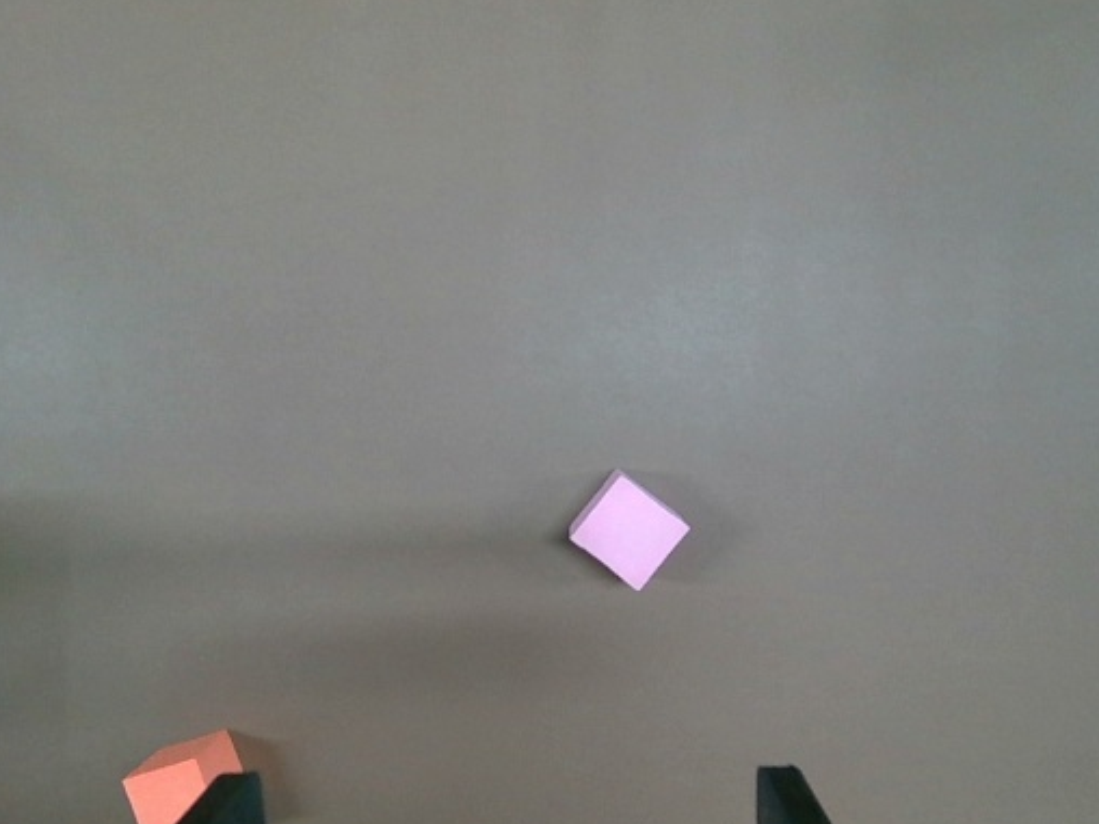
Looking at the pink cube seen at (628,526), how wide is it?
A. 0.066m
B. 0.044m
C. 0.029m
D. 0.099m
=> A
